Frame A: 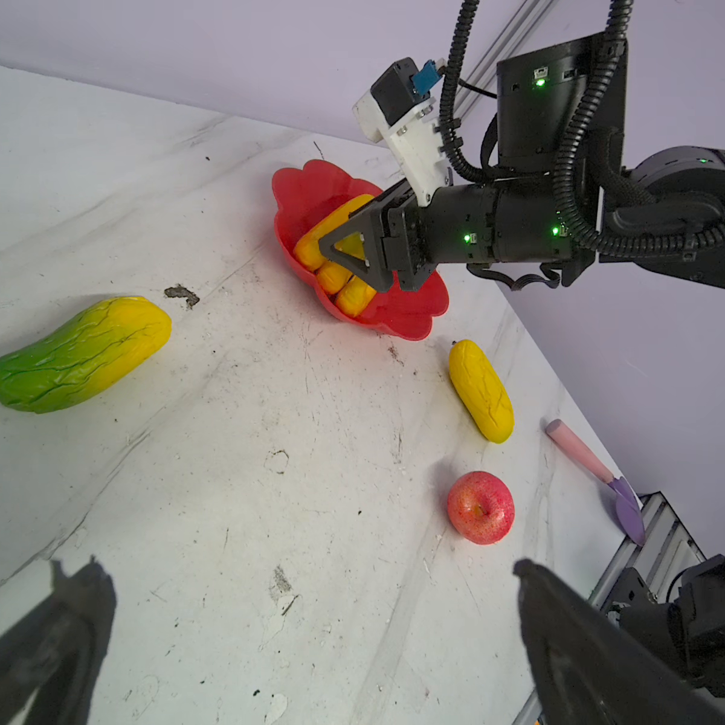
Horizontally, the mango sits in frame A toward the left.
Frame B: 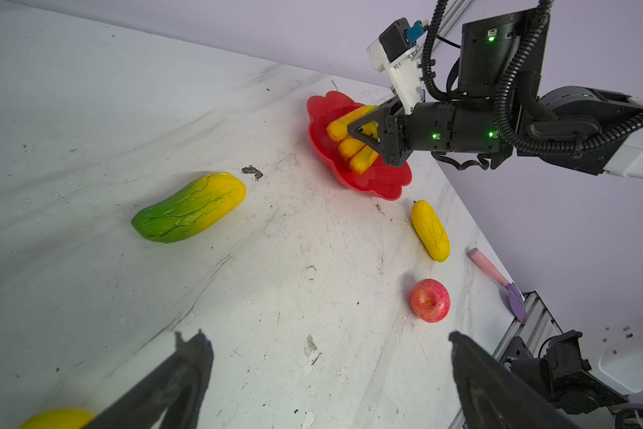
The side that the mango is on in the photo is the left.
